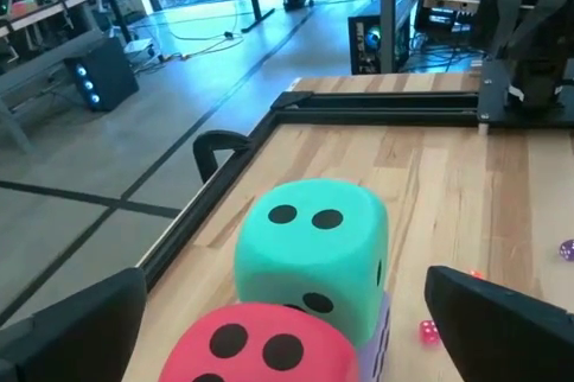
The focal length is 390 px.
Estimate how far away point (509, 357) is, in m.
0.077
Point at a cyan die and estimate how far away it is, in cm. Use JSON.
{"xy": [313, 241], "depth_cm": 20.7}
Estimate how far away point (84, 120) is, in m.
3.422
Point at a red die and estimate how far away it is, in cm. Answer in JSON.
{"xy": [262, 365], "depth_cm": 15.8}
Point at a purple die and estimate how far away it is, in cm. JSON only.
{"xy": [370, 352], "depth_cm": 24.4}
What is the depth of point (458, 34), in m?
0.360
